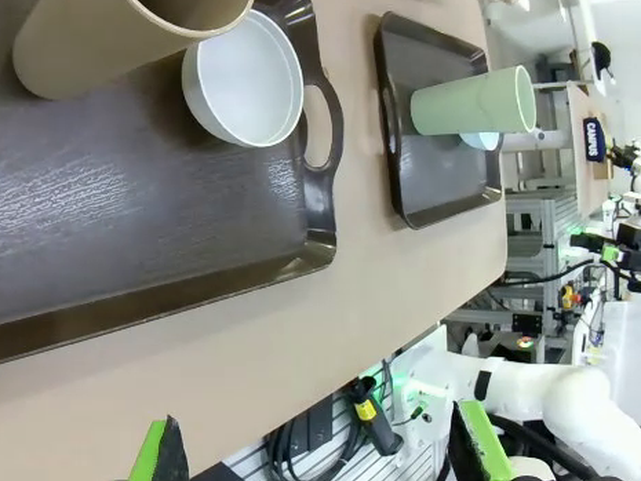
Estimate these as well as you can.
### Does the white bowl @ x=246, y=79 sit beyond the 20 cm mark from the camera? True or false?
True.

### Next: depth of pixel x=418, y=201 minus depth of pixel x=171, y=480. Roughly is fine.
Estimated 58 cm.

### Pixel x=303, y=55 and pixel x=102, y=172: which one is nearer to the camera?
Pixel x=102, y=172 is the nearer one.

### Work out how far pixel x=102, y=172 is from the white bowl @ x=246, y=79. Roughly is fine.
I'd say 15 cm.

